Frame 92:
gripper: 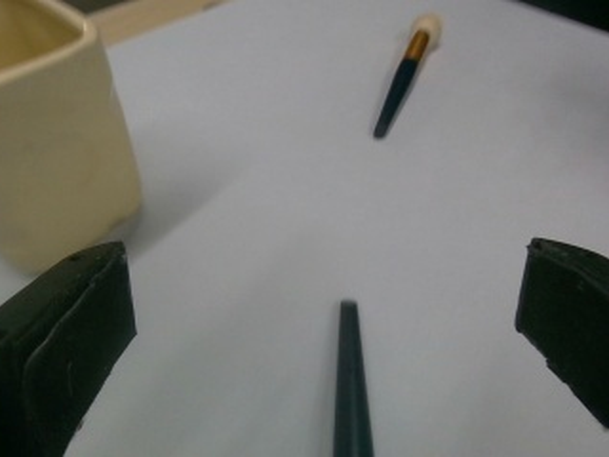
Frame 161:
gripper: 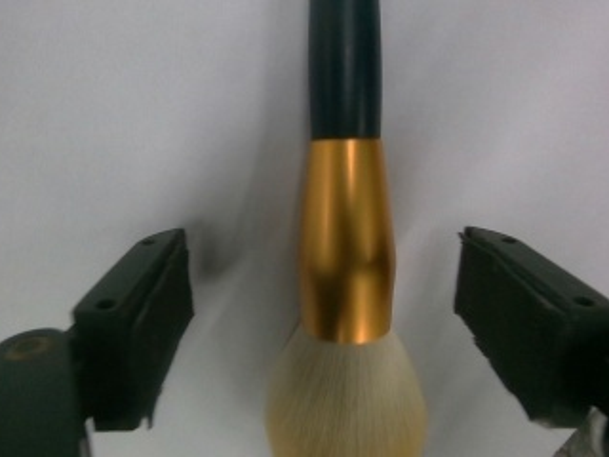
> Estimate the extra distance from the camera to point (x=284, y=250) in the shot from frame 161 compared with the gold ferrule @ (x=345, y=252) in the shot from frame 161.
0.021 meters
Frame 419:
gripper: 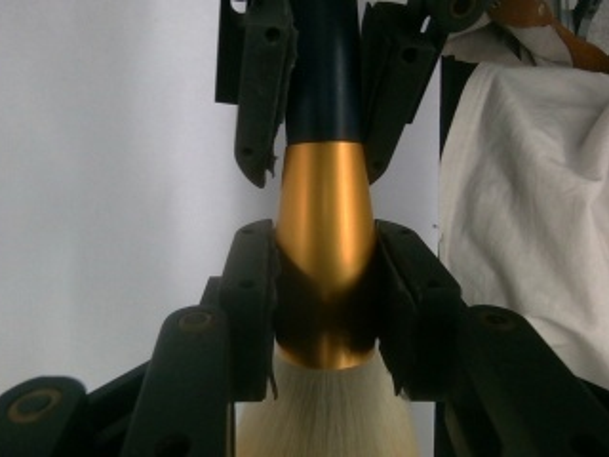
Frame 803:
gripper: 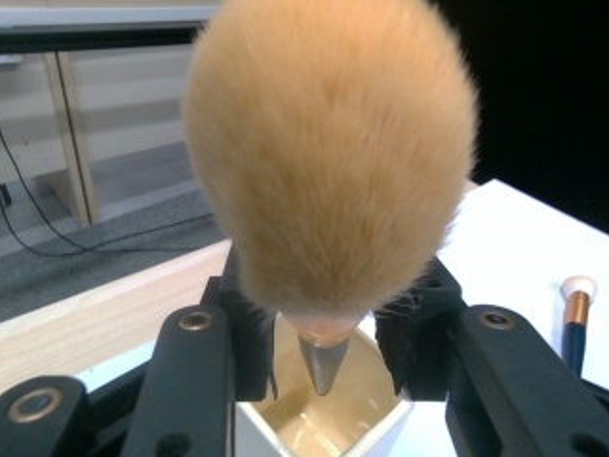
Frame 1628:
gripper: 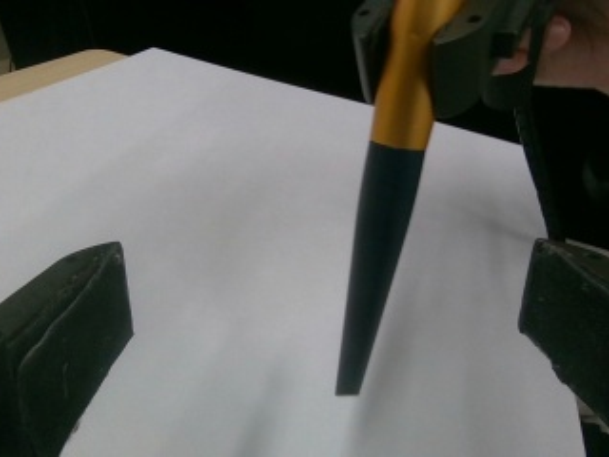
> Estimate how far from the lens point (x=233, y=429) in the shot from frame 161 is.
0.134 meters
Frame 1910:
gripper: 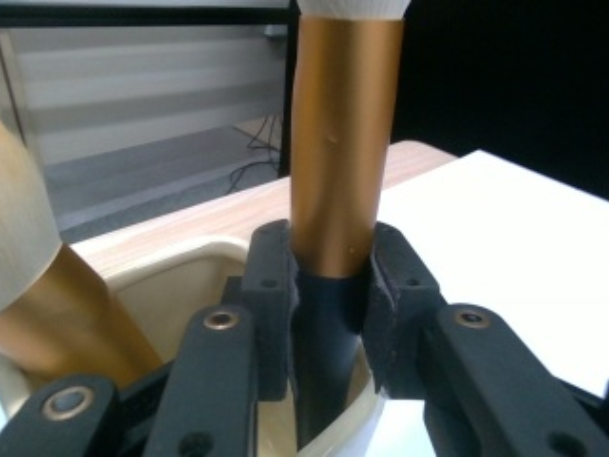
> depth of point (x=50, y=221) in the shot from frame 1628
0.262 meters
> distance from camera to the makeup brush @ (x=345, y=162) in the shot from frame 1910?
0.080 meters
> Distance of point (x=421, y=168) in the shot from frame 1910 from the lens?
0.537 meters
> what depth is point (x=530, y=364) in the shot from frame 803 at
0.063 meters
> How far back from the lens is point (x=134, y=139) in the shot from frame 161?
0.106 meters
